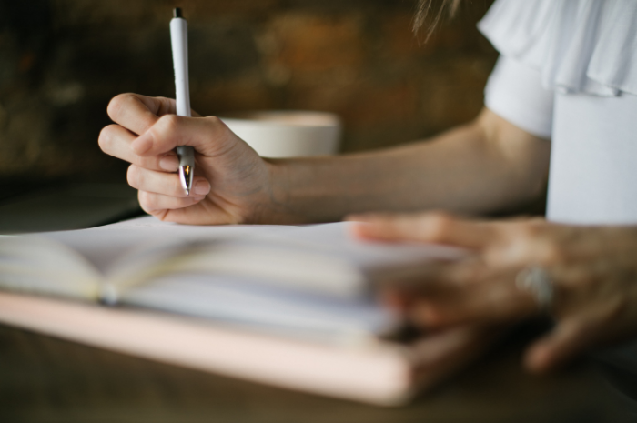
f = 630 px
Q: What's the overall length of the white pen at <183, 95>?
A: 13 cm
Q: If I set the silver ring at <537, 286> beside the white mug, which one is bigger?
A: the white mug
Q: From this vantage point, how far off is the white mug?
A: 58 cm
